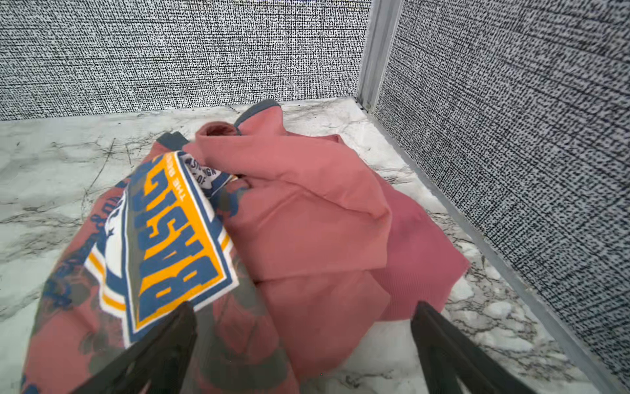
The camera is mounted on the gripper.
Depth to the salmon-red T-shirt @ (299, 204), please. Tell me briefly.
=> Estimated at 156 millimeters.
What depth does the camera see pixel (326, 210) at? Tell me briefly.
=> The camera is 158 millimeters from pixel (326, 210).
Depth reading at pixel (519, 145)? Tell me briefly.
=> I'd estimate 232 millimeters.
